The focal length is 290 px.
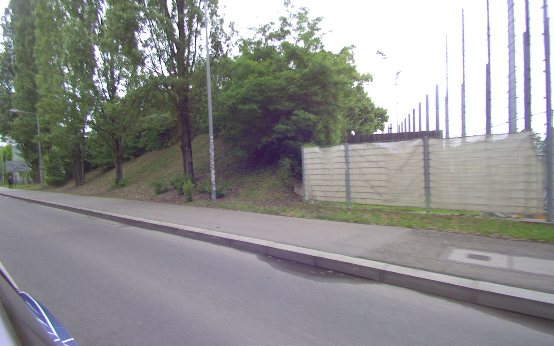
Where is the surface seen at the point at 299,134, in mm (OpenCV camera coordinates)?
(1417, -1912, 14969)

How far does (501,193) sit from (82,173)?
33.7 meters

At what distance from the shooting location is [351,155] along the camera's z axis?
9.78 m

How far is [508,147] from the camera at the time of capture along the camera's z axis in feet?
23.4

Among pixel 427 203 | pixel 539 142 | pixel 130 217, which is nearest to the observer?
pixel 539 142

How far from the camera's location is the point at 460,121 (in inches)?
495

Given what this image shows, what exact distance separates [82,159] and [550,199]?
113 ft

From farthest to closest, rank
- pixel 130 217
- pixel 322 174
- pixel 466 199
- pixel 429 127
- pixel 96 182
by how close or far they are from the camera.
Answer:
1. pixel 96 182
2. pixel 429 127
3. pixel 322 174
4. pixel 130 217
5. pixel 466 199

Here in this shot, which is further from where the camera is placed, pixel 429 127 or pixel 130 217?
pixel 429 127

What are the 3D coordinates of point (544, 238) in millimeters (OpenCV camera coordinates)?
(4799, 1136, 5093)

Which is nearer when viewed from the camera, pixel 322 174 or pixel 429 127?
pixel 322 174

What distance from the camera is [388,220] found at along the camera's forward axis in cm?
717

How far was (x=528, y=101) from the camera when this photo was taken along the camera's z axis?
7.19 m

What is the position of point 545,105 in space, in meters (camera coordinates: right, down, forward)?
(6.31, -1.51, 6.65)

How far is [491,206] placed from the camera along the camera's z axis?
737 cm

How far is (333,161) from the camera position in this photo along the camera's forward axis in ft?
33.7

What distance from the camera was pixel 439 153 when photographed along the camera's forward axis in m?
8.12

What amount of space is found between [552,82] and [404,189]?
4085 mm

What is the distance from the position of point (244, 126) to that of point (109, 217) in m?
8.27

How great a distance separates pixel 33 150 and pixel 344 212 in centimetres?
4837

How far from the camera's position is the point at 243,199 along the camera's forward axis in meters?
12.8

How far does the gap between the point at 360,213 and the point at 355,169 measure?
172 cm

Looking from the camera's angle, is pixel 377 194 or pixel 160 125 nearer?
pixel 377 194
